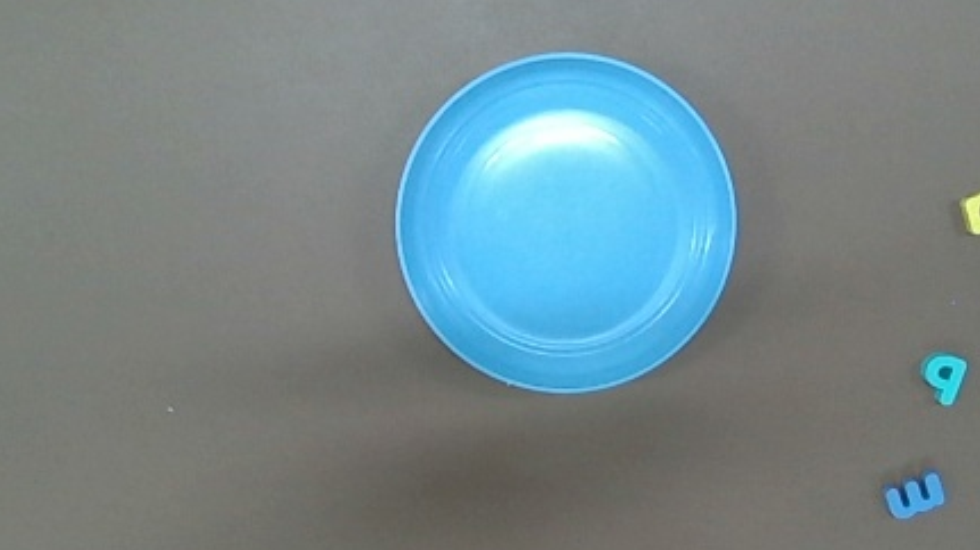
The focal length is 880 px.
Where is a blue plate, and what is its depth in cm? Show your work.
Pixel: (567, 198)
Edge pixels: (396, 223), (735, 223)
Span in the image = 735 - 396 = 339 px
Actual span ≈ 19.8 cm
Distance from the camera = focal length * actual span / span in the image = 880 * 19.8 / 339 = 51.4 cm
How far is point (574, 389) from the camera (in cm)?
53.0
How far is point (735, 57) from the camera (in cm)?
52.4
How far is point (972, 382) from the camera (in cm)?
56.8
